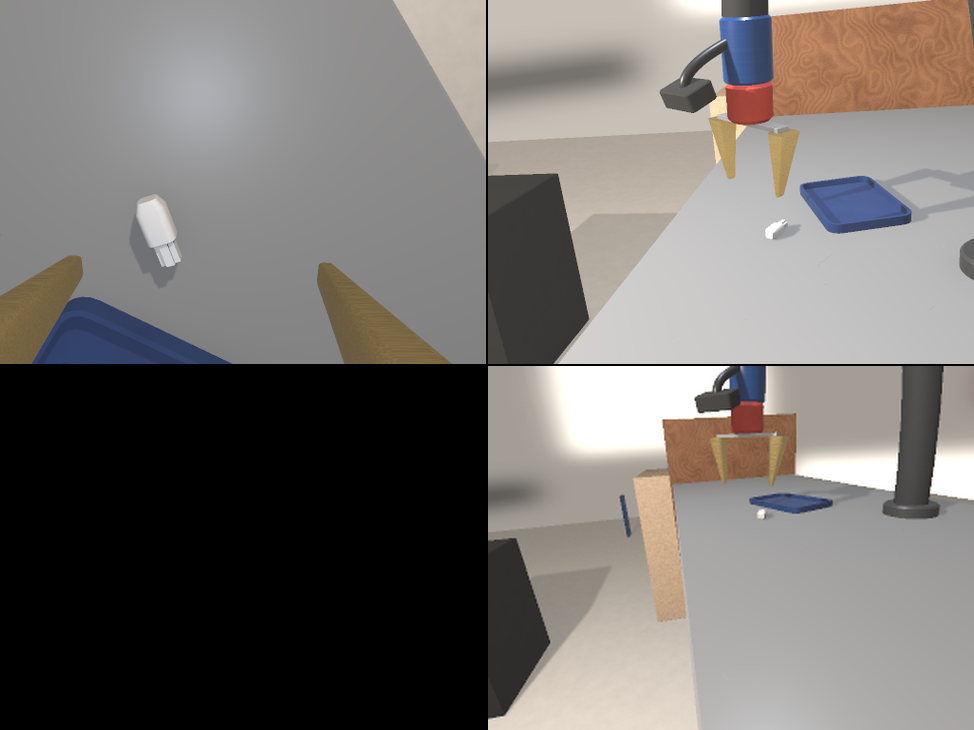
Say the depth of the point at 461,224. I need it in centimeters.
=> Around 22.4 centimetres.
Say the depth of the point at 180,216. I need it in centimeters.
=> Around 20.7 centimetres.
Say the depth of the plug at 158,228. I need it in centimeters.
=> Around 19.2 centimetres.
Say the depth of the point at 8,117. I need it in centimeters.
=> Around 18.0 centimetres.
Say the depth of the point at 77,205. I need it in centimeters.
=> Around 19.9 centimetres.
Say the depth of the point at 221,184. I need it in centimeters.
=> Around 20.2 centimetres.
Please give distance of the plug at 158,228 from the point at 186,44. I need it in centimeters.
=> About 9.8 centimetres.
